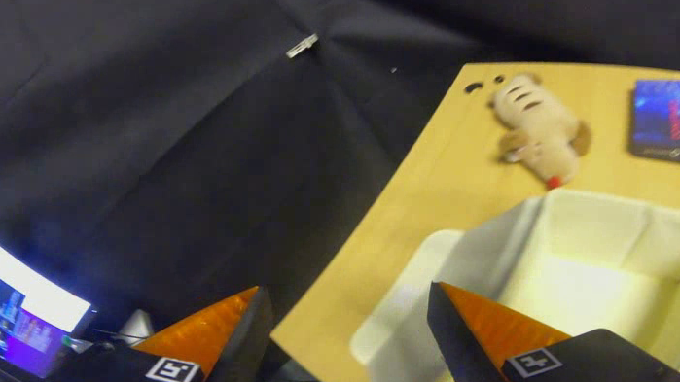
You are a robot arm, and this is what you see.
For this image, determine the depth of the point at x=168, y=89. Report lengths in cm. Leave out the unit.
68.9
What's the spatial distance between the point at x=277, y=101 and the point at x=287, y=127? Report lengths in cm. Leave out the unit.
9.2
30 centimetres: is the point at x=130, y=127 farther than that from the camera?
yes
distance camera the point at x=612, y=60
Report lengths in cm. Leave out the unit.
44.6
Judge whether the point at x=587, y=83 lies more than 30 centimetres away from the camera.
yes
